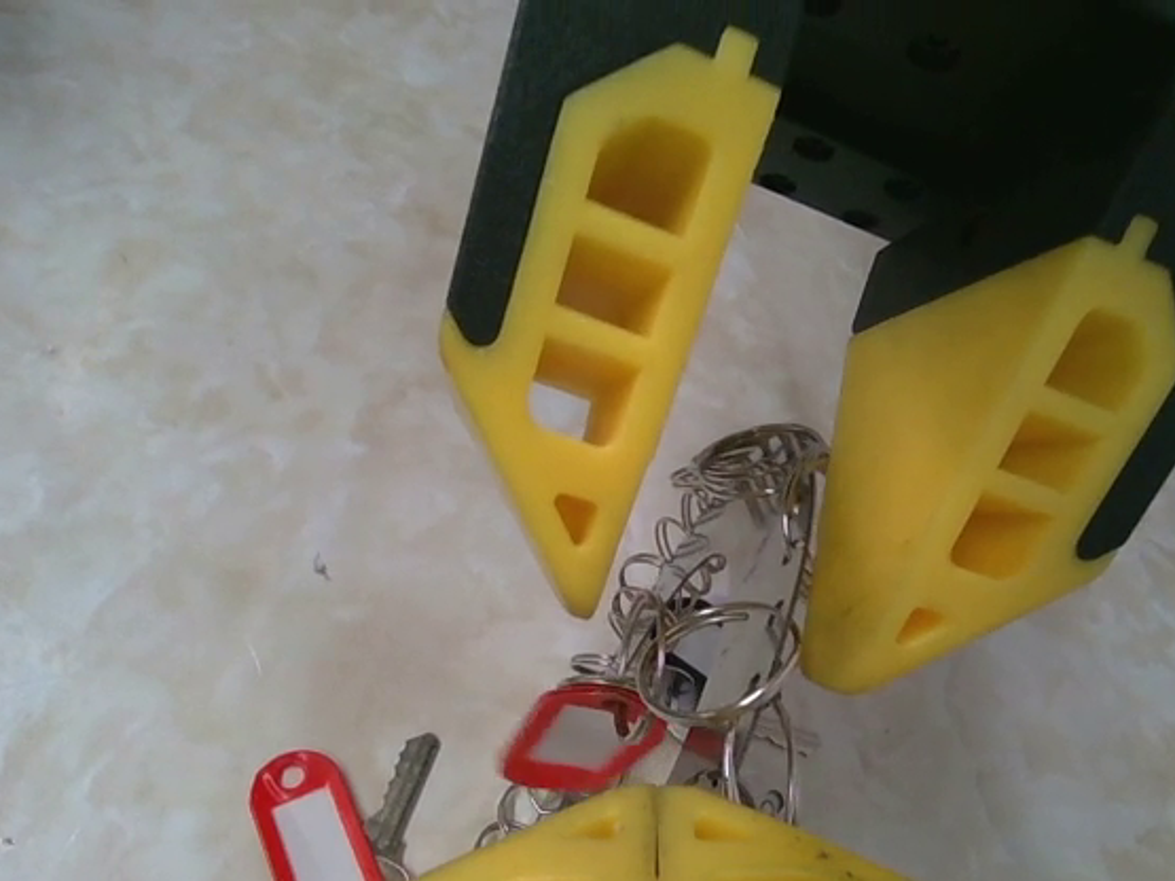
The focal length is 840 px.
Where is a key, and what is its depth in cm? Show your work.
Pixel: (386, 826)
Opposite edges: (382, 872), (413, 738)
Size in pixels = sqrt((413 - 382)^2 + (872 - 738)^2) = 138 px
Actual size: about 3.4 cm
Distance from the camera = focal length * actual size / size in pixels = 840 * 3.4 / 138 = 20.7 cm
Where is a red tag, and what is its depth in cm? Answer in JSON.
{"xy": [320, 856], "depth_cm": 20.0}
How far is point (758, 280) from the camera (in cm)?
39.0
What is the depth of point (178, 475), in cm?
24.0
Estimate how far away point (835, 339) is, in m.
0.39
